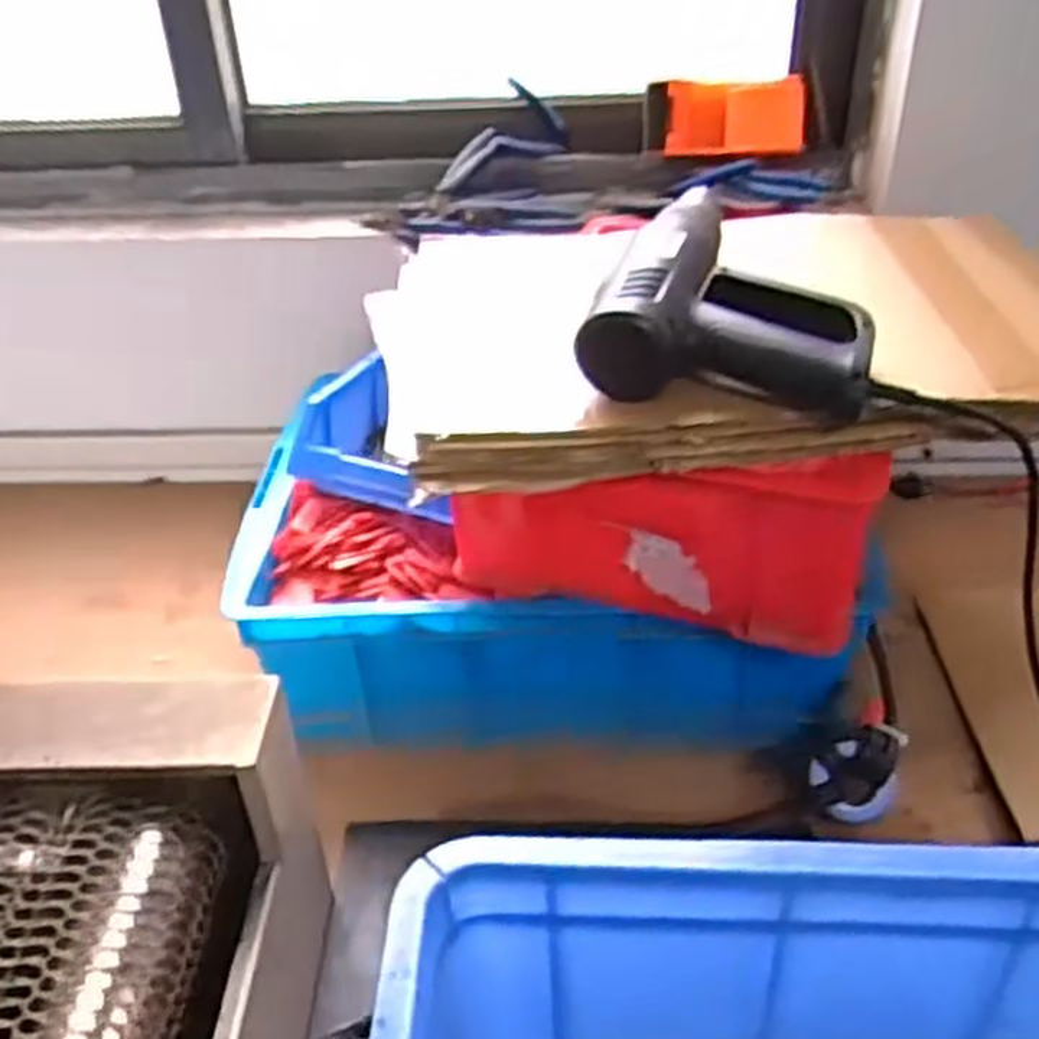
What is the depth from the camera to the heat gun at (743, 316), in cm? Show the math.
Edge pixels: (574, 338), (875, 338)
True span across the line of sight ≈ 20.6 cm
Apparent span = 875 - 574 = 301 px
Focal length ≈ 1030 px
Distance = focal length × true span / apparent span = 1030 × 20.6 / 301 = 70.5 cm
